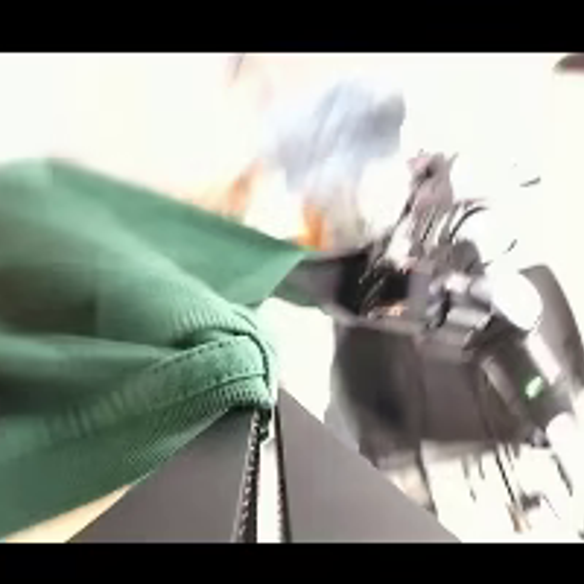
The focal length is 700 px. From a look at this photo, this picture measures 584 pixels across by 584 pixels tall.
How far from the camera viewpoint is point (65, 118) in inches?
26.64

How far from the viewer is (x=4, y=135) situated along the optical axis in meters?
0.586

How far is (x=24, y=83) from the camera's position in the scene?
0.635m

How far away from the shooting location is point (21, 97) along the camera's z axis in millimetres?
624

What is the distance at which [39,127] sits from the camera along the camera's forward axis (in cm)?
63.5
